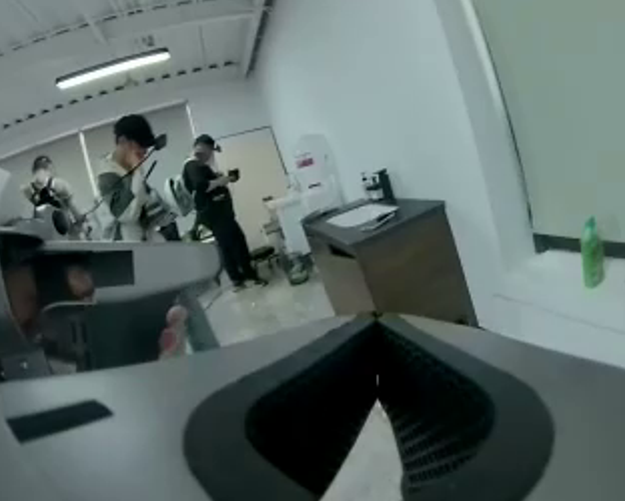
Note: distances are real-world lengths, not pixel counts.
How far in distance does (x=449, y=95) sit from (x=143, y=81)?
15.107 ft

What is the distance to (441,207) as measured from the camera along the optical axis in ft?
4.06

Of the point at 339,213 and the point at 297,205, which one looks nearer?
the point at 339,213

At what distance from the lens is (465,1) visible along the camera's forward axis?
77.8 centimetres

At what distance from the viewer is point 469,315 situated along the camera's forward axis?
1370mm

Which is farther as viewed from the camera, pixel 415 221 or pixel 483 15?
pixel 415 221

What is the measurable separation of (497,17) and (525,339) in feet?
4.32

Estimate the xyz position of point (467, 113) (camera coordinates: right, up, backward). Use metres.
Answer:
(0.541, 0.471, -0.883)

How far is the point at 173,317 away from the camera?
20.1 cm

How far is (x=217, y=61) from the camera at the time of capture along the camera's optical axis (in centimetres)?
392.3

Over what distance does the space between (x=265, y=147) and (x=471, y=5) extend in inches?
147.31

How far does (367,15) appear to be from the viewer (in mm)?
1134

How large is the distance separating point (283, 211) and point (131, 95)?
126.75 inches

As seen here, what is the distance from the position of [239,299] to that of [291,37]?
257.4 centimetres

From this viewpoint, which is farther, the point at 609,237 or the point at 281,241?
the point at 281,241

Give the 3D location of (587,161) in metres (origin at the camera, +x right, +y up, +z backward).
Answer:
(0.879, 0.243, -0.686)

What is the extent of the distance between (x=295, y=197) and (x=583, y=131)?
2.65 metres

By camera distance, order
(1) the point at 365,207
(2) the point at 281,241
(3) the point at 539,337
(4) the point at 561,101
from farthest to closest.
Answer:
1. (2) the point at 281,241
2. (1) the point at 365,207
3. (3) the point at 539,337
4. (4) the point at 561,101

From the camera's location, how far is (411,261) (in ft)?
4.06

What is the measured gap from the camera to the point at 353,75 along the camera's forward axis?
149.5cm

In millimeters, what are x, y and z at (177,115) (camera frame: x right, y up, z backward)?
(-2190, 1984, -4326)

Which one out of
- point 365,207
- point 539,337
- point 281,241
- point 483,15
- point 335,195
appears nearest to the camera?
point 483,15

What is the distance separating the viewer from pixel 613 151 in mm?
588
